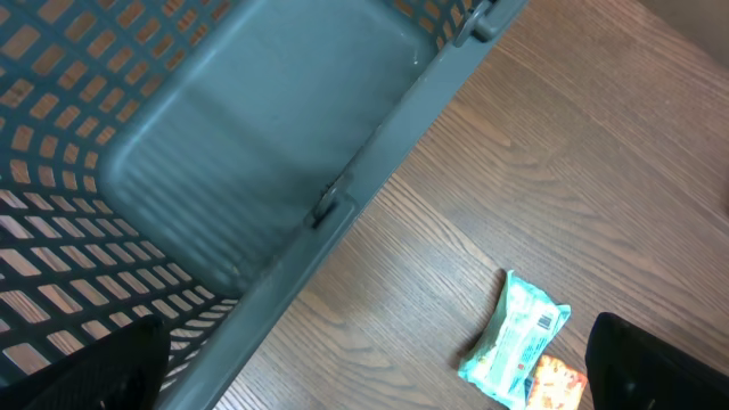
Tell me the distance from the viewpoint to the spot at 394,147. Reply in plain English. Estimated at 0.166 m.
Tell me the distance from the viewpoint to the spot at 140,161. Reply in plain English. Estimated at 0.394 m.
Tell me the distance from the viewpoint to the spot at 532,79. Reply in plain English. Estimated at 0.446 m.
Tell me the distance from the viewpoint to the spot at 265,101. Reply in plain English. Estimated at 0.406 m.
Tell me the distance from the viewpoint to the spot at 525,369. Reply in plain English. Estimated at 0.373 m.
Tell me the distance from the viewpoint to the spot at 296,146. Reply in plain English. Estimated at 0.402 m.
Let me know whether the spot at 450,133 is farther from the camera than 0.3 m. Yes
